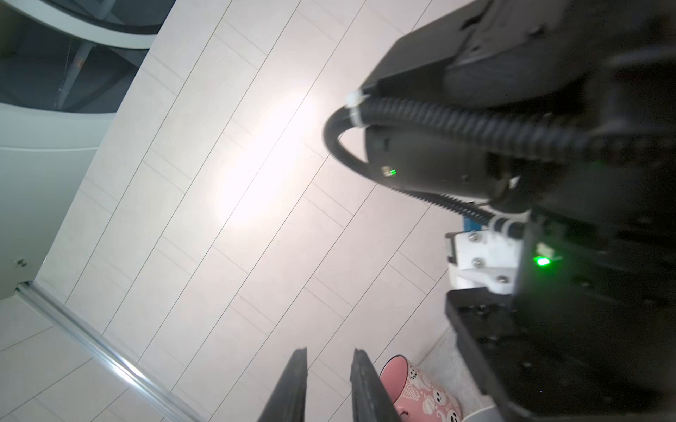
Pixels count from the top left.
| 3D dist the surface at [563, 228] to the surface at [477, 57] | 72 millimeters. |
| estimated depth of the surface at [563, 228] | 94 millimeters. |
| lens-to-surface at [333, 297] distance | 598 millimeters. |
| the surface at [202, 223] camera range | 606 millimeters. |
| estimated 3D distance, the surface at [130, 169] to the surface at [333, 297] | 608 millimeters. |
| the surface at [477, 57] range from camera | 74 millimeters. |
